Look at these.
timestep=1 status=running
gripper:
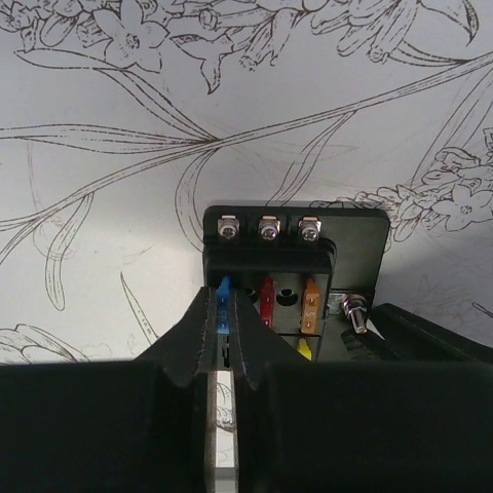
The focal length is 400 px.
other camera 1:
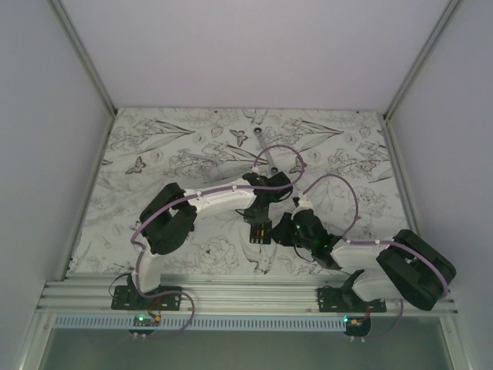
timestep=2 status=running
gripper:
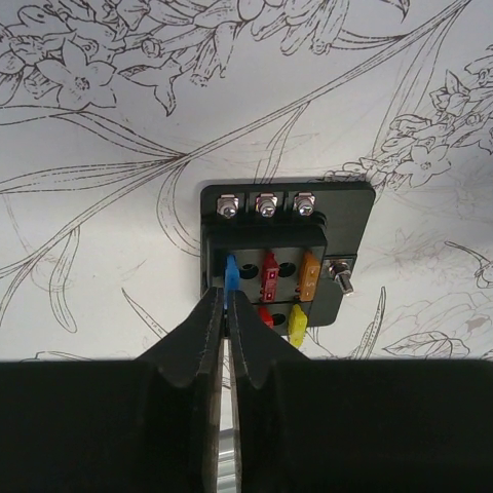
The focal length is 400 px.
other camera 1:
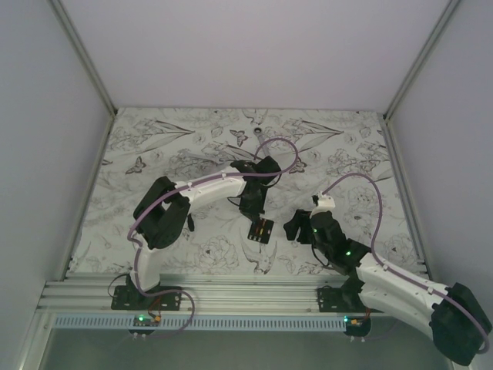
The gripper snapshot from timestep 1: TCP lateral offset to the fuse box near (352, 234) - 53 mm right.
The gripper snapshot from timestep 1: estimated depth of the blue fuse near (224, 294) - 142 mm.
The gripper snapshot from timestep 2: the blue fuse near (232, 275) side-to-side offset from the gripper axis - 7 mm right.
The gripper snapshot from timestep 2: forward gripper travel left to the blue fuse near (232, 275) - 5 mm.
